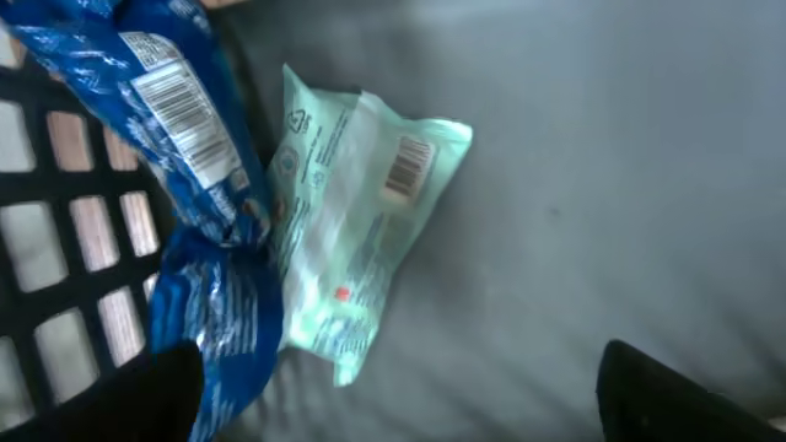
In its own frame, the gripper should go toward the green packet at x=364, y=165 by 1.1 cm to the left and 2.3 cm up.
To line up with the blue packet at x=132, y=50, the gripper must shift left.
The side-to-side move that centers the gripper on the white barcode label at x=176, y=98 is 6.5 cm to the left.
According to the wrist camera, the blue packet at x=132, y=50 sits relative to the claw's center line at 6.7 cm up.
Only counting the approach direction, the green packet at x=364, y=165 is forward of the fingertip plane by 8.1 cm.
The up/down move of the end effector in its own frame that lines it up with the white barcode label at x=176, y=98 is 5.3 cm up.
